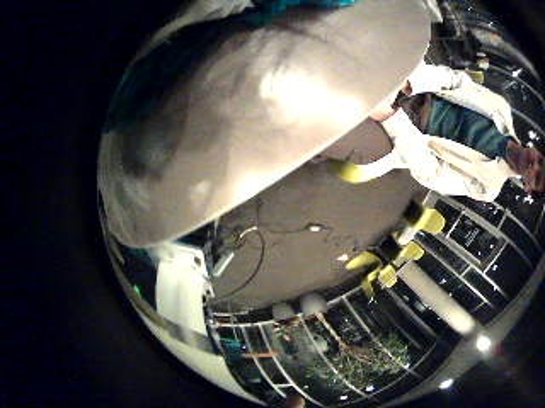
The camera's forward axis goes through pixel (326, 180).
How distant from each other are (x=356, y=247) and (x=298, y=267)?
984 mm

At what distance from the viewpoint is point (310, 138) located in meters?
0.085

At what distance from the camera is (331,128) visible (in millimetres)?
89

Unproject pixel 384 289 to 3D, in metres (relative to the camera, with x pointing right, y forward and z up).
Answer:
(1.622, 2.701, -3.139)

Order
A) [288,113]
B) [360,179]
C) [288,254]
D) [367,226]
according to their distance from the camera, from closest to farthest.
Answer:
[288,113] → [360,179] → [288,254] → [367,226]

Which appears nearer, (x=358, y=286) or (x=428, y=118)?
(x=428, y=118)

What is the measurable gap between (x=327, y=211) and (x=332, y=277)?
1.871 meters

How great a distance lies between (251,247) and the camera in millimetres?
1019

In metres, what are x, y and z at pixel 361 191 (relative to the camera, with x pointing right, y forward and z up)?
(0.376, 1.347, -0.124)

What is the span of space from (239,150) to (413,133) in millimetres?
456

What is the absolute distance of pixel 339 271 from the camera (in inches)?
82.97

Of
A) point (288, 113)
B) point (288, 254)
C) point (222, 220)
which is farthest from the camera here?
point (288, 254)

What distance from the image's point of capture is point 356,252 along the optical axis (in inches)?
80.11

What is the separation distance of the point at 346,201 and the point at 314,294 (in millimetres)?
2251

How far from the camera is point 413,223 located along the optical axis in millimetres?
2050

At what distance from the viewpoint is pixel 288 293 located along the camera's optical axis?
1.719 metres

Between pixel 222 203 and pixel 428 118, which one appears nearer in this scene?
pixel 222 203

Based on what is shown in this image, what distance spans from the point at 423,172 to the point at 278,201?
3.043ft

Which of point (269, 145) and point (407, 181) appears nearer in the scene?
point (269, 145)

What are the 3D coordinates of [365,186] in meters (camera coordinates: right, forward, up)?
(0.412, 1.342, -0.069)

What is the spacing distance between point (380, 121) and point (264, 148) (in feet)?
1.338

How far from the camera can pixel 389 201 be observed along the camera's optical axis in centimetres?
175.6

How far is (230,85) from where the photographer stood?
0.158 feet
